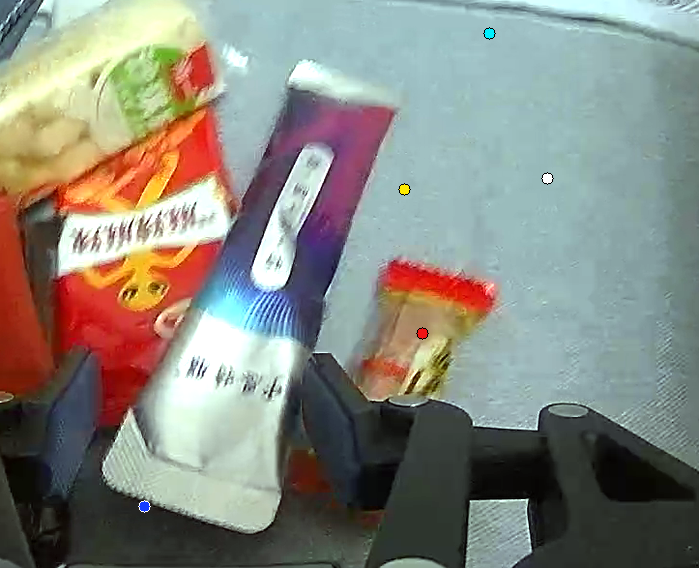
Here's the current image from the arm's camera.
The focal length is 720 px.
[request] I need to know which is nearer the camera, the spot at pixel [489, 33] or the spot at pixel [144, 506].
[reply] spot at pixel [144, 506]
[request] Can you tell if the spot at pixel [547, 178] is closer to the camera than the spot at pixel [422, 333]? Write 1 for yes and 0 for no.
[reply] 0
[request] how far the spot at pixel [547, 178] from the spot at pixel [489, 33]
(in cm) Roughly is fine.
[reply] 8
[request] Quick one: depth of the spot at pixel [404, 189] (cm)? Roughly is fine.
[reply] 24
